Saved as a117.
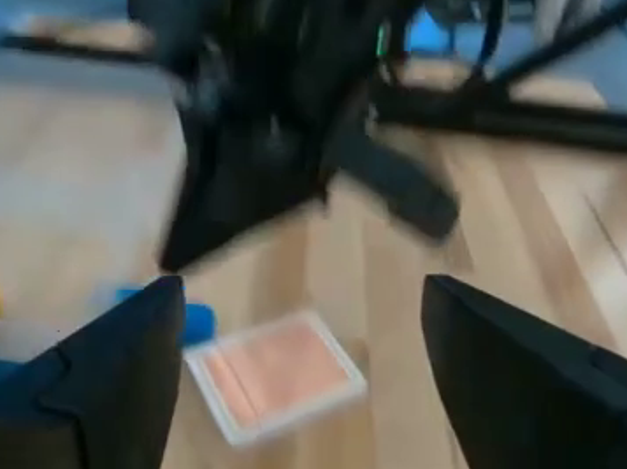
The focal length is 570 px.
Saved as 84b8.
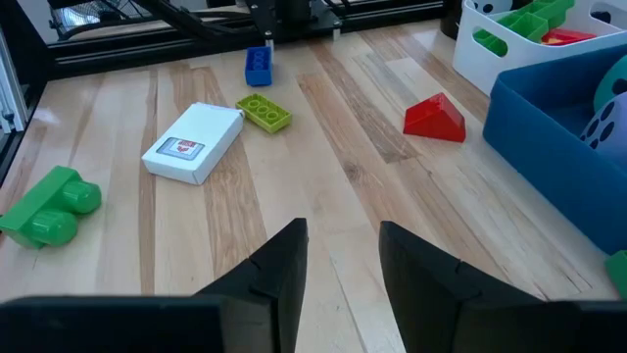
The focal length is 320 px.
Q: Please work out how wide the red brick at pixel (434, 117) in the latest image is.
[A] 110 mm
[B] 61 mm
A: B
